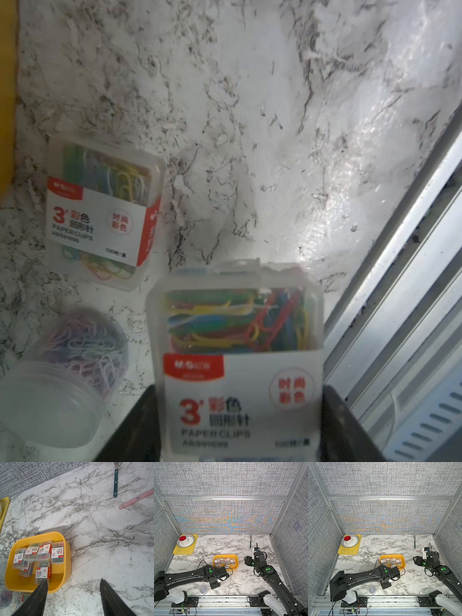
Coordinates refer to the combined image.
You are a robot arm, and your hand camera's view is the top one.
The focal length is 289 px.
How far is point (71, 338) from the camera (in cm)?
18.0
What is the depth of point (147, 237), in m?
0.150
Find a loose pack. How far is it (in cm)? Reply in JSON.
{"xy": [103, 213], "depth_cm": 14.0}
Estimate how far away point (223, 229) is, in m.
0.167
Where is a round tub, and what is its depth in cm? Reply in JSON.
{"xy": [72, 375], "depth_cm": 16.6}
